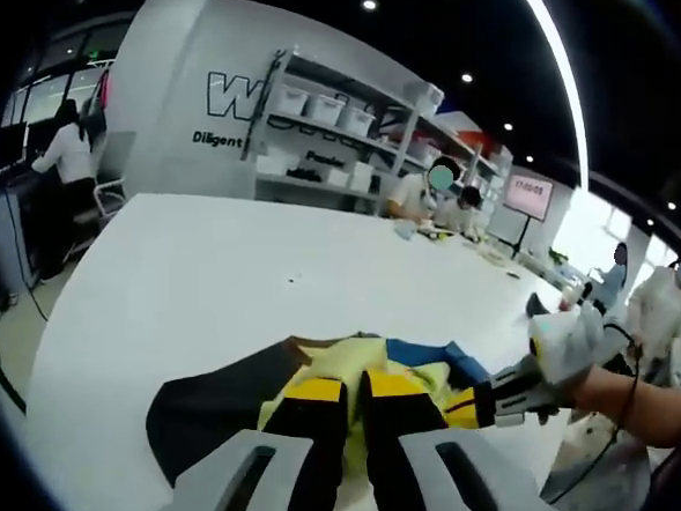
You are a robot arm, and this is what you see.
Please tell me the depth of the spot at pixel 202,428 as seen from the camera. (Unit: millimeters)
~165 mm.
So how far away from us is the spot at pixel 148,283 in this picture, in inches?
~13.0 in.
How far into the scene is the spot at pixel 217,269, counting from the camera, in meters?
~0.444 m.
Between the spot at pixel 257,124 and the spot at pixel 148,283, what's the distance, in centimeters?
~227.9 cm.
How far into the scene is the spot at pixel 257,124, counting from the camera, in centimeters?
~209.6 cm.
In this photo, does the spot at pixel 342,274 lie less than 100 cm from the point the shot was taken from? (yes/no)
Yes.
